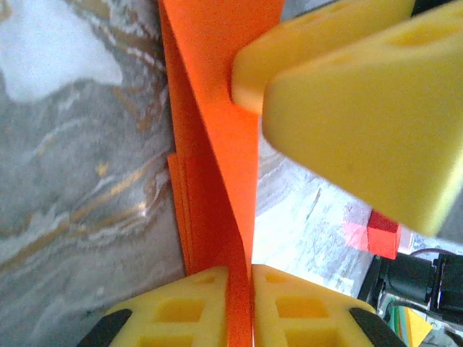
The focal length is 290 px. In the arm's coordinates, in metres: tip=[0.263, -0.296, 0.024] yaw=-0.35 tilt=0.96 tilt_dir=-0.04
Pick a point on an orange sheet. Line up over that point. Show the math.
Orange sheet: pixel (213, 166)
Going straight down, the gripper lands at: (239, 280)
Offset right in the picture ~ -0.006 m
Offset up in the picture ~ 0.038 m
Picture right, in the arm's axes = (cos(yaw), sin(yaw)) = (cos(-0.35), sin(-0.35)) = (0.939, -0.343)
Picture up, in the arm's axes = (-sin(yaw), cos(yaw)) = (0.343, 0.939)
Move = offset right * picture right + offset up * picture up = -0.006 * (0.939, -0.343) + 0.038 * (0.343, 0.939) = (0.007, 0.038) m
Goal = tip + move = (0.263, -0.296) + (0.007, 0.038) = (0.270, -0.258) m
Length of the move = sqrt(0.007**2 + 0.038**2) = 0.039 m
Lined up to begin with (within 0.02 m)? 0.039 >= 0.02, so no
